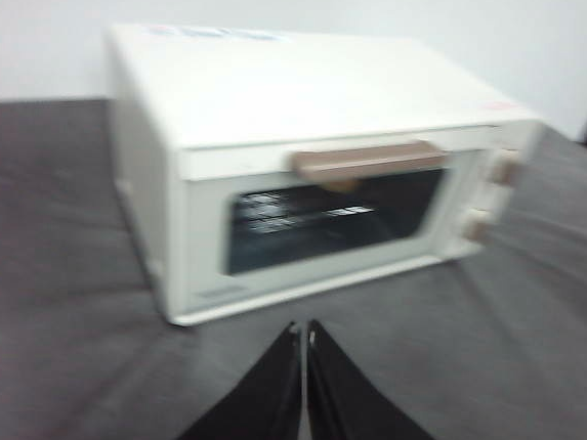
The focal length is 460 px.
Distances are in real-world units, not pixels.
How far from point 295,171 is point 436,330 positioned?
26.2 cm

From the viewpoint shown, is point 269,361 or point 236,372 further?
point 236,372

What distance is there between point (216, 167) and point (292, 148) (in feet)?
0.18

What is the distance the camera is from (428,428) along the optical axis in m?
0.39

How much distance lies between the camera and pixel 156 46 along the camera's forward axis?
0.41m

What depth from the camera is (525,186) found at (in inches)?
30.20

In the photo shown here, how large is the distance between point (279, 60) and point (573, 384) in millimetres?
428

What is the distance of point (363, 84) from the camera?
1.385 feet

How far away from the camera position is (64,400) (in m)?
0.36

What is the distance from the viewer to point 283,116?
1.131 feet

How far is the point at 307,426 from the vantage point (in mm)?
377

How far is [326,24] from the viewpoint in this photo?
2.755ft

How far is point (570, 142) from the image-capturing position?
959 millimetres

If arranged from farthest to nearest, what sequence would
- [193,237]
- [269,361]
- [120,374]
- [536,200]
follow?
[536,200]
[120,374]
[193,237]
[269,361]

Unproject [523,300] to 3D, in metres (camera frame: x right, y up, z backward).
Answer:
(0.272, -0.095, -0.544)

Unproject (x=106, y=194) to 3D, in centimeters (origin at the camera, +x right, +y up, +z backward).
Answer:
(-22.1, 3.0, -55.7)

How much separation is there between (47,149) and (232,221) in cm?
37.3

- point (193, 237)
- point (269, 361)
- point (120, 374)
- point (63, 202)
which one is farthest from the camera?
point (63, 202)

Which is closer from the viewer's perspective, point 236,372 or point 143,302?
point 236,372

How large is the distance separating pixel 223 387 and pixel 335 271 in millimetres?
153

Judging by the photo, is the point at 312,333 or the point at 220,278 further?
the point at 220,278

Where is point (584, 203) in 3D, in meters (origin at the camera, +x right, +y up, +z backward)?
(0.482, 0.028, -0.763)

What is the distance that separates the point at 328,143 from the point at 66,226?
0.32 m
